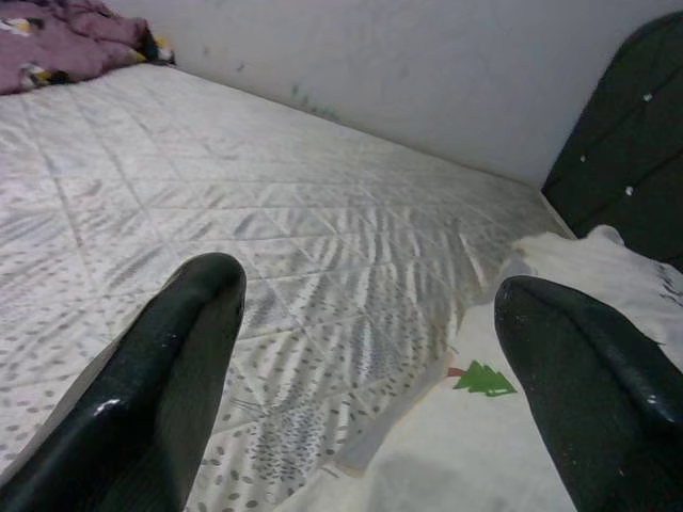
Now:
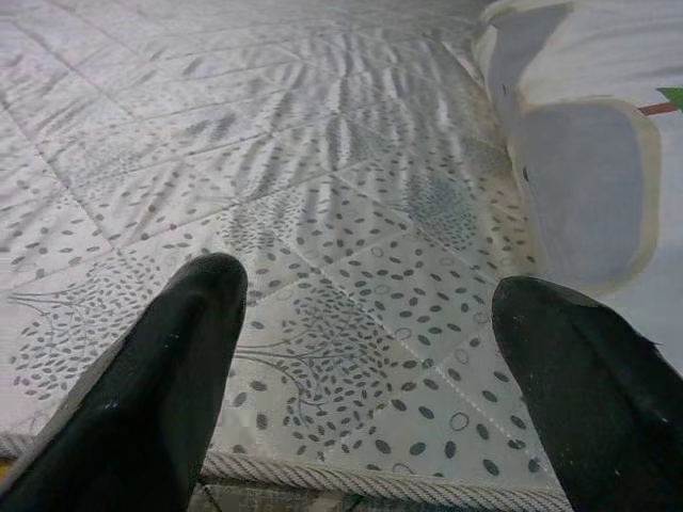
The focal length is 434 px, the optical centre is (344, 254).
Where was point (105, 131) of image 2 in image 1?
hidden
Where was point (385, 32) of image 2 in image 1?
[412, 214]
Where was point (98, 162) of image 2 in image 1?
hidden
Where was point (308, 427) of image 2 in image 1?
out of view
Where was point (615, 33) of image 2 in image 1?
hidden
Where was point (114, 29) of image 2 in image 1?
[182, 162]
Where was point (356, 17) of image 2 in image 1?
[390, 190]
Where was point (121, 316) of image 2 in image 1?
out of view
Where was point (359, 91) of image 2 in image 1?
[384, 287]
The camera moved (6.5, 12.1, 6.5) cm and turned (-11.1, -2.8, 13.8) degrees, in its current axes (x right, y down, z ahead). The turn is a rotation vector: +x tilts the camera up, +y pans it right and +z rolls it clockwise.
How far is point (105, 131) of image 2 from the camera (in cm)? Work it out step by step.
In image 1: hidden, so can't triangulate
Estimated depth ≈ 43.6 cm
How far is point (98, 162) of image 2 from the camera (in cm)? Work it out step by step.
In image 1: hidden, so can't triangulate
Estimated depth ≈ 39.1 cm
